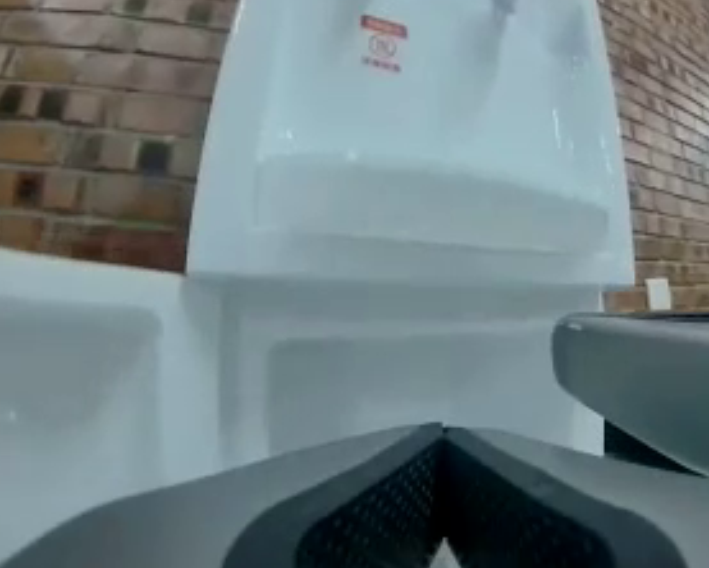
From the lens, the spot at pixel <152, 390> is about 17.1 cm away.
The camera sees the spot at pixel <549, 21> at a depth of 29.2 cm.
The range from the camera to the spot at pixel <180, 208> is 51.9 cm.
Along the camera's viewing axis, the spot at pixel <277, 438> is 21.4 cm out.
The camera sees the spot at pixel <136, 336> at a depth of 16.7 cm.
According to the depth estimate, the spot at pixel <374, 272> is 19.6 cm from the camera.
